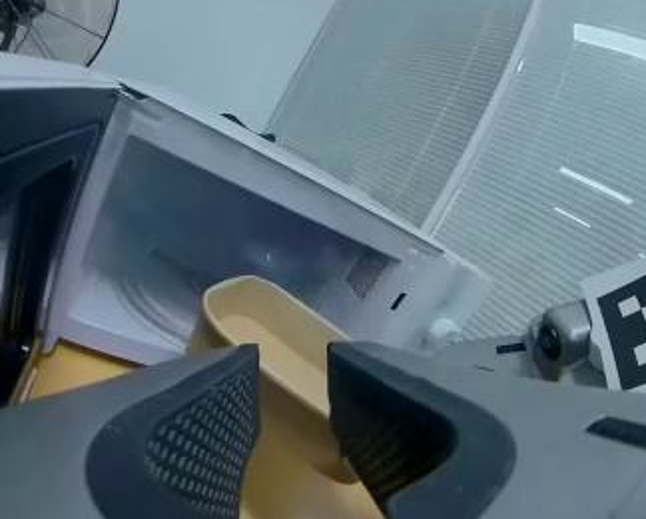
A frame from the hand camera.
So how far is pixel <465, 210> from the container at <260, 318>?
Measured in 3D, the distance from pixel <465, 210> to the container at <260, 318> is 84.3 cm.
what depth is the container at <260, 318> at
The distance from the camera to the container at <260, 318> comes out to 27.7 cm.
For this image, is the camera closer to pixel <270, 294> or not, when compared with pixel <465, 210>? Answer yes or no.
yes
